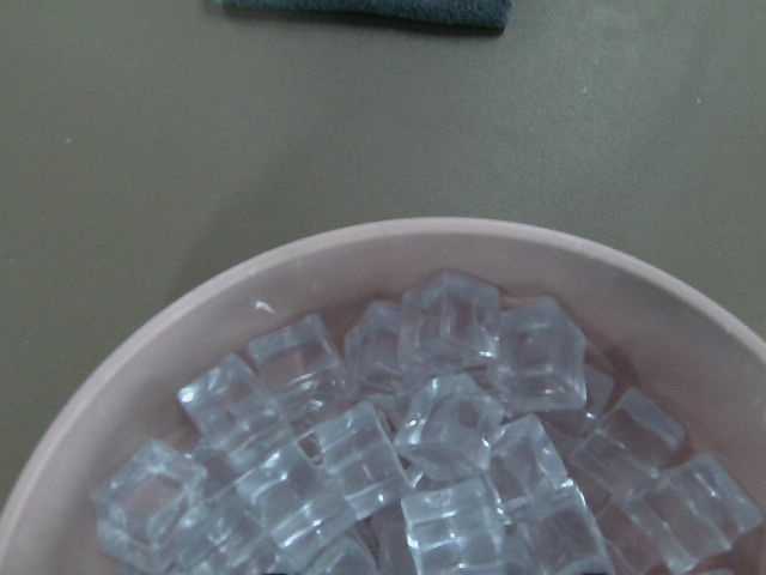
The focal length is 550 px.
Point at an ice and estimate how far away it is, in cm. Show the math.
Position in the image: (453, 418)
Opposite edges: (431, 477), (472, 381)
Size in the image = sqrt((472 - 431)**2 + (477 - 381)**2) = 104 px
Physical size ~ 3.1 cm
Distance = focal length * physical size / size in the image = 550 * 3.1 / 104 = 16.4 cm
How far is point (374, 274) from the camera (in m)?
0.142
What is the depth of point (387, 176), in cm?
22.3
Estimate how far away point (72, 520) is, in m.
0.133
